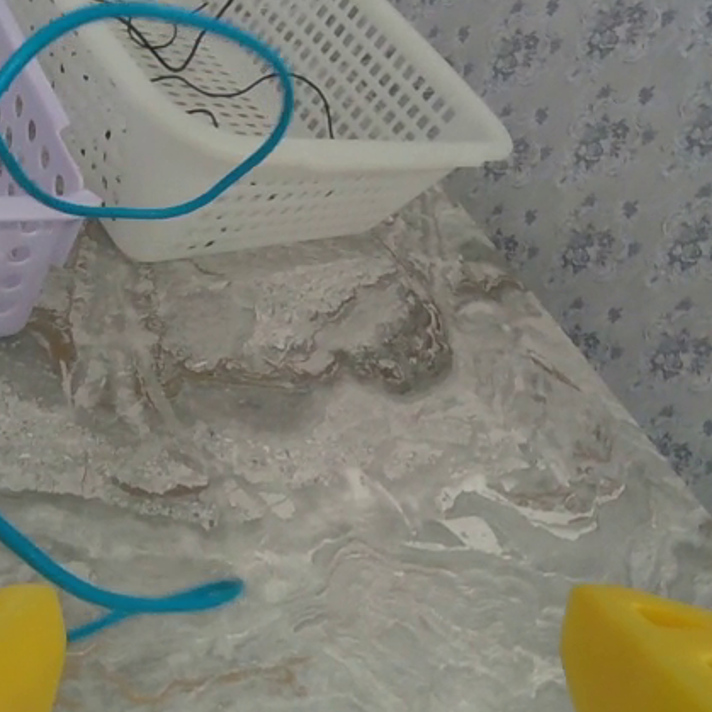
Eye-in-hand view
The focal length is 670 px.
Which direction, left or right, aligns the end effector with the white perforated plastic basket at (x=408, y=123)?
Right.

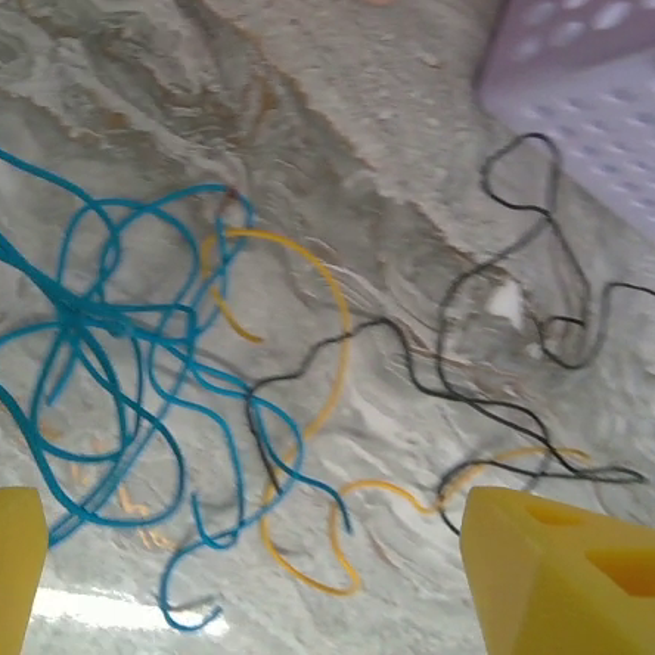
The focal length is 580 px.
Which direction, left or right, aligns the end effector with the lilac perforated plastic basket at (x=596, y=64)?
Right.

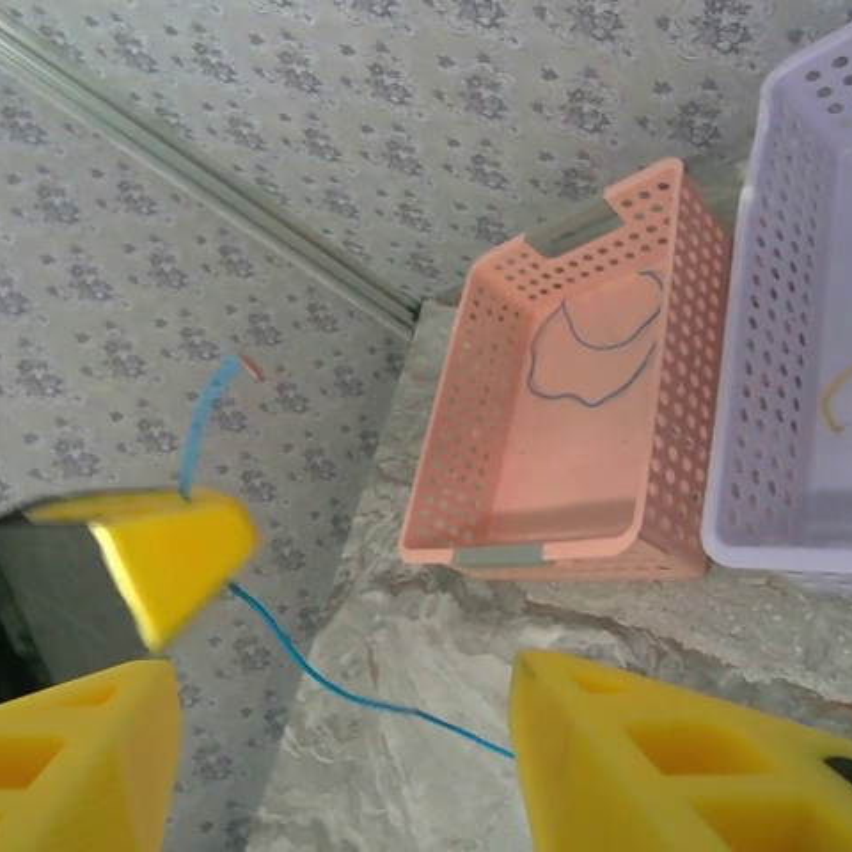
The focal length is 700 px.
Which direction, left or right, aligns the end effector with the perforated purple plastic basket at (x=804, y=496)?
Right.

